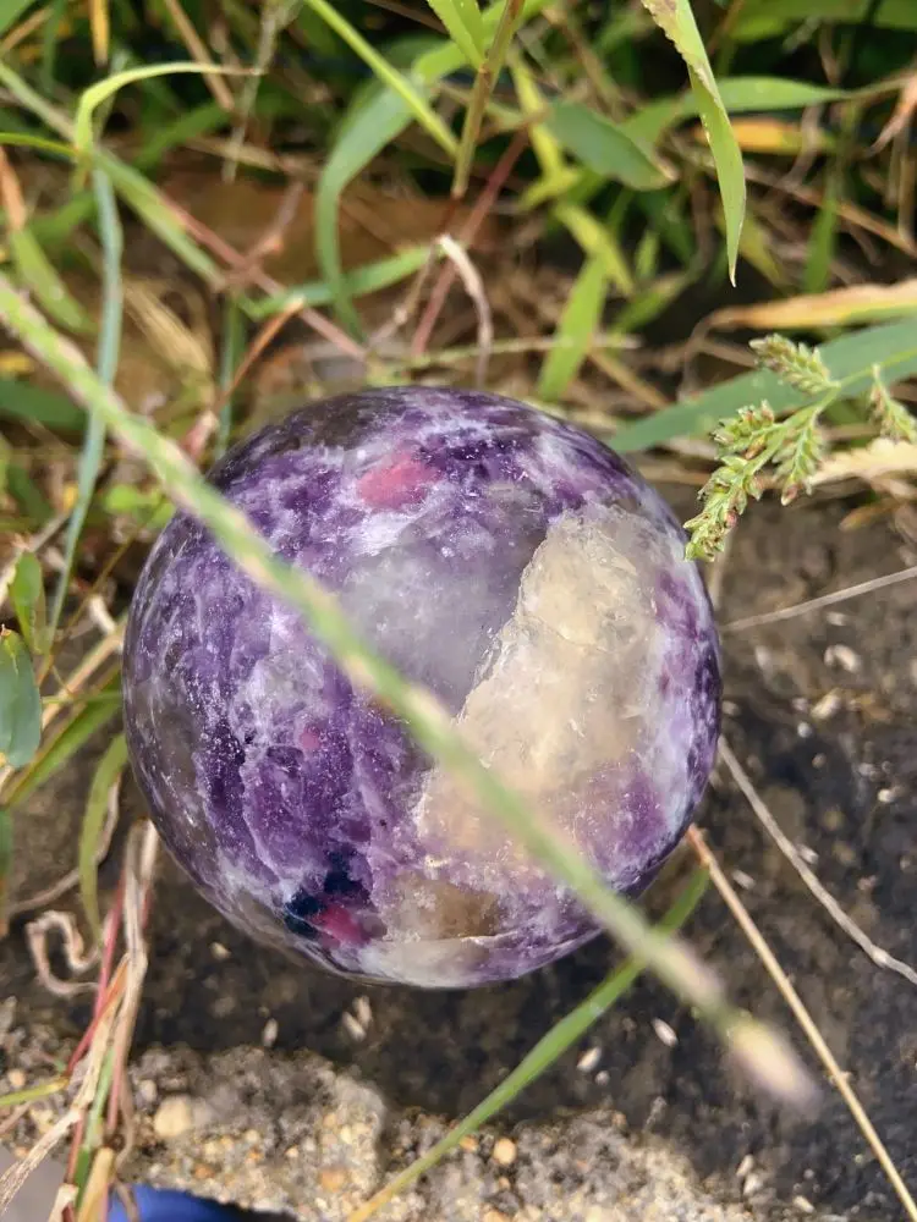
From the camera, how far is the green leaf @ [105, 375]? In centimetres, please. Tell me briefly. Answer: About 21.7 cm.
From the camera, how far is the lepidolite sphere @ [466, 623]? In centimetres, please. Tell me briefly. Answer: About 16.7 cm.
From the camera, how far is point [352, 235]? In centimetres, please. Tell me briefly. Answer: About 27.6 cm.
From the camera, how far is point [679, 595]? In centimetres, please. Tell me briefly. Answer: About 17.9 cm.
